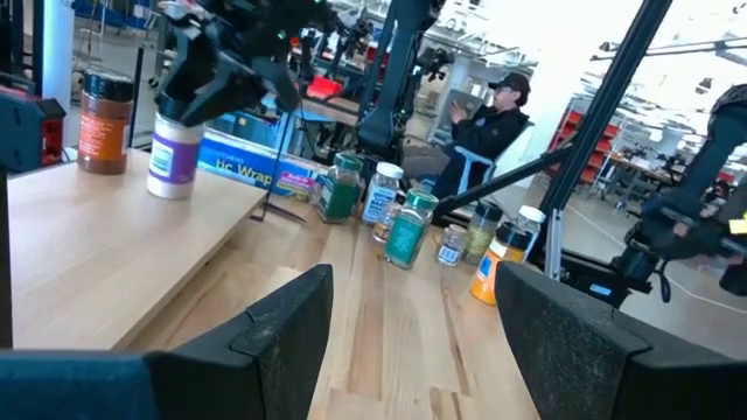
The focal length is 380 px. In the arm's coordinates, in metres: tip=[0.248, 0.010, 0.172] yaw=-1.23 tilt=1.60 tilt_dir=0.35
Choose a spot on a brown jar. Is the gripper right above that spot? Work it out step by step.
Brown jar: at (107, 88)
Going straight down, the gripper lands: below the image
Offset right in the image ≈ -0.288 m
Offset up in the image ≈ 0.303 m
Image right, in the arm's axes = (cos(yaw), sin(yaw)) = (cos(-1.23), sin(-1.23)) = (0.334, -0.942)
Image up, in the arm's axes = (-sin(yaw), cos(yaw)) = (0.942, 0.334)
Move = offset right · image right + offset up · image up = -0.288 · (0.334, -0.942) + 0.303 · (0.942, 0.334) = (0.189, 0.372) m
Goal = tip + move = (0.248, 0.010) + (0.189, 0.372) = (0.437, 0.382) m
Distance to move = √(0.189² + 0.372²) = 0.417 m
Lined up (within 0.02 m)? 0.417 ≥ 0.02, so no
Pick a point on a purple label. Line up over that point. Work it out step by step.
Purple label: at (172, 155)
Going straight down, the gripper lands: below the image
Offset right in the image ≈ -0.213 m
Offset up in the image ≈ 0.298 m
Image right, in the arm's axes = (cos(yaw), sin(yaw)) = (cos(-1.23), sin(-1.23)) = (0.334, -0.942)
Image up, in the arm's axes = (-sin(yaw), cos(yaw)) = (0.942, 0.334)
Move = offset right · image right + offset up · image up = -0.213 · (0.334, -0.942) + 0.298 · (0.942, 0.334) = (0.210, 0.300) m
Goal = tip + move = (0.248, 0.010) + (0.210, 0.300) = (0.458, 0.310) m
Distance to move = √(0.210² + 0.300²) = 0.366 m
Already lined up (within 0.02 m)? 0.366 ≥ 0.02, so no
